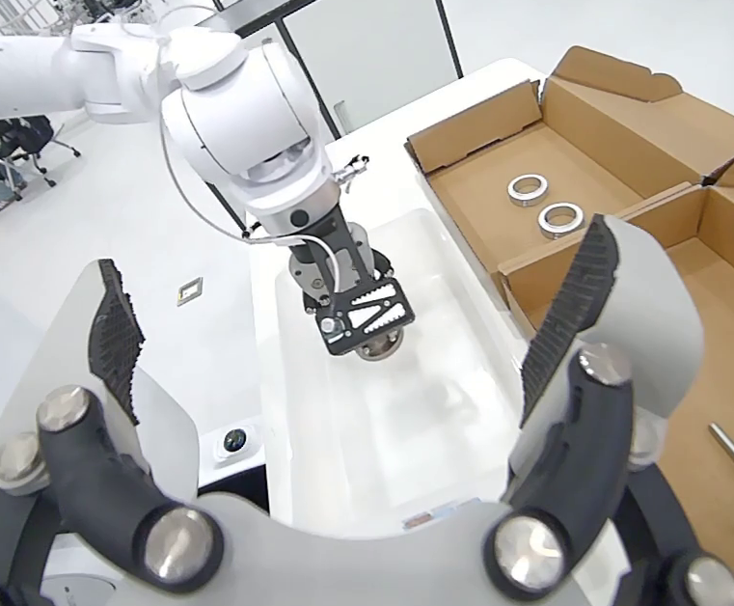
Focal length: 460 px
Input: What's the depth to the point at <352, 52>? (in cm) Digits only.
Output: 103
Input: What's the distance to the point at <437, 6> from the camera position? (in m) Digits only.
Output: 1.01
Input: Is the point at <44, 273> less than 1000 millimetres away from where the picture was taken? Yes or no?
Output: No.
